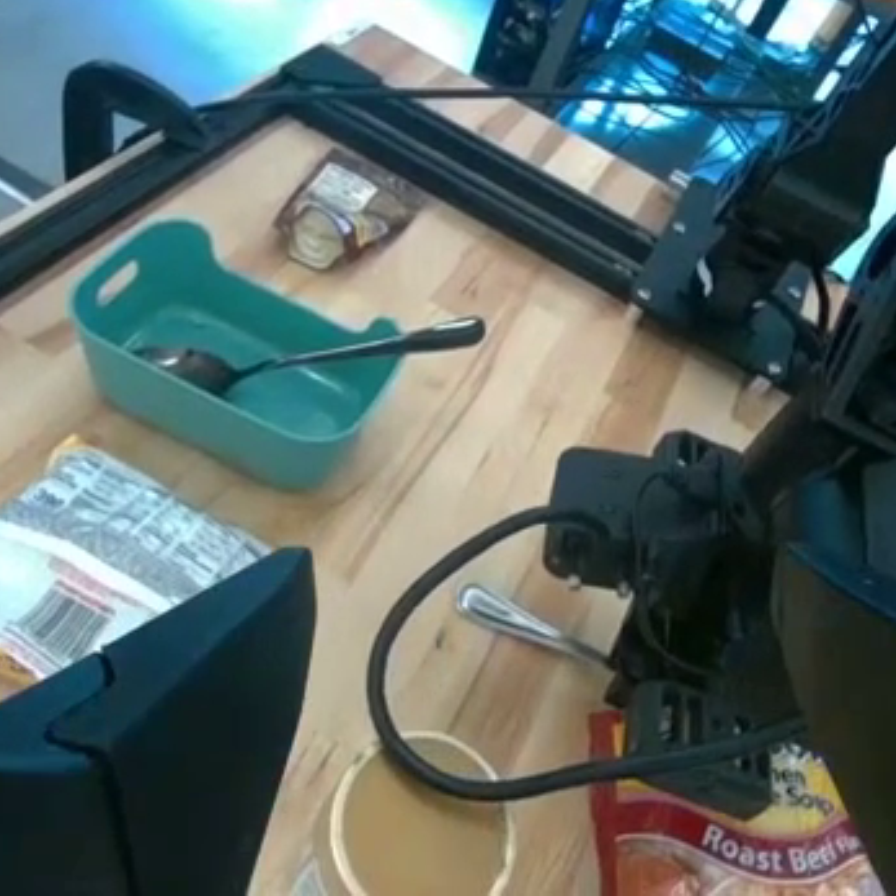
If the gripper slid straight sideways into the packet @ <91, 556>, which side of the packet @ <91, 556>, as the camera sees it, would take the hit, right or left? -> Right.
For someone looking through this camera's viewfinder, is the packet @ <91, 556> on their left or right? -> Left.
